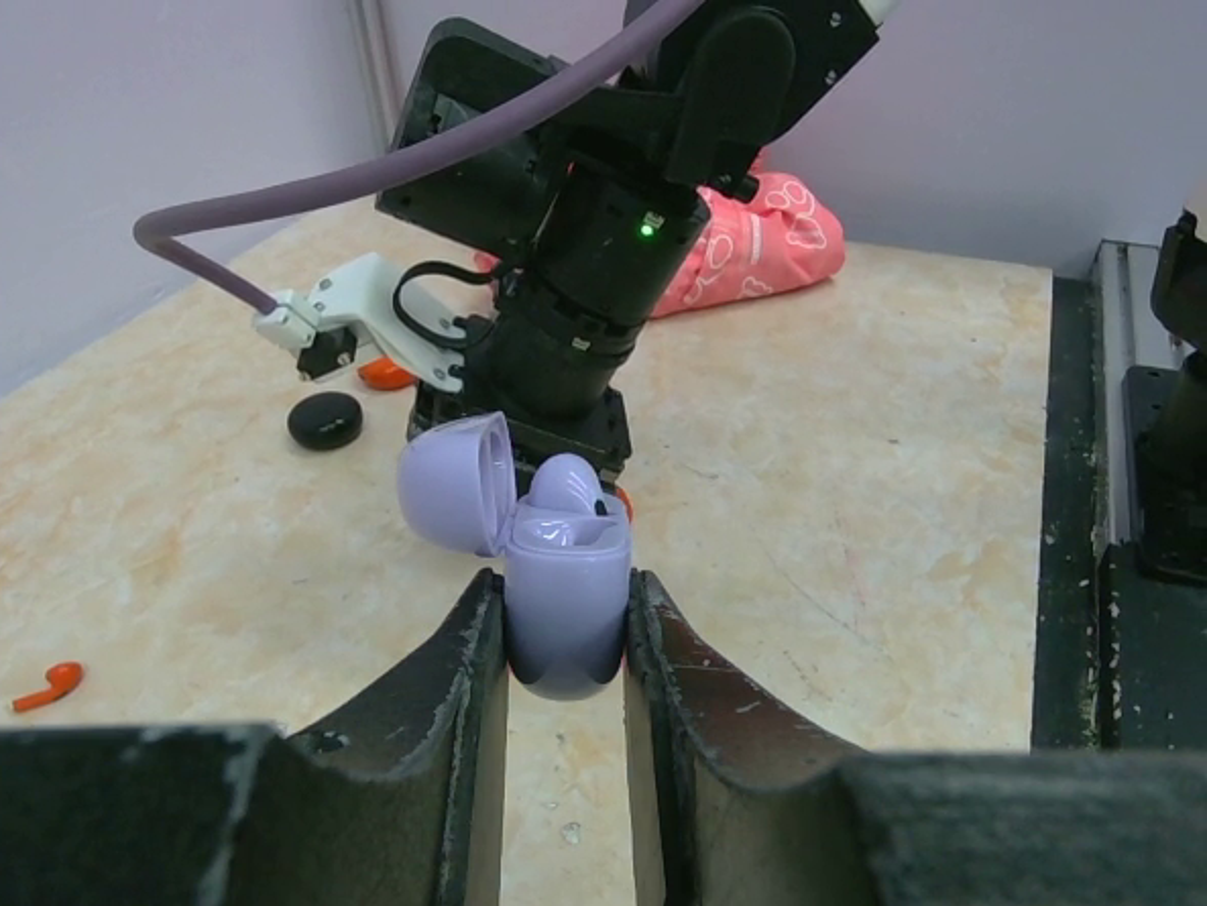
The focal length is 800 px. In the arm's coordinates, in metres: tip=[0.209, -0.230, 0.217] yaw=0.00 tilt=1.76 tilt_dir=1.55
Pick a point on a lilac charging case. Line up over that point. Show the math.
Lilac charging case: at (562, 538)
Spot straight below the gripper: (571, 592)
Offset right in the picture ~ 0.001 m
Offset up in the picture ~ -0.011 m (as if seen from straight overhead; perspective puts the point's pixel above the landing spot)
Picture right, in the arm's axes = (cos(yaw), sin(yaw)) = (cos(0.00), sin(0.00)) = (1.000, 0.000)
Picture up, in the arm's axes = (-sin(yaw), cos(yaw)) = (0.000, 1.000)
Move = offset right * picture right + offset up * picture up = 0.001 * (1.000, 0.000) + (-0.011) * (0.000, 1.000) = (0.001, -0.011) m
Target = tip + move = (0.209, -0.230) + (0.001, -0.011) = (0.210, -0.241) m
Length of the move = sqrt(0.001**2 + (-0.011)**2) = 0.011 m
Already lined up (within 0.02 m)? 0.011 < 0.02, so yes
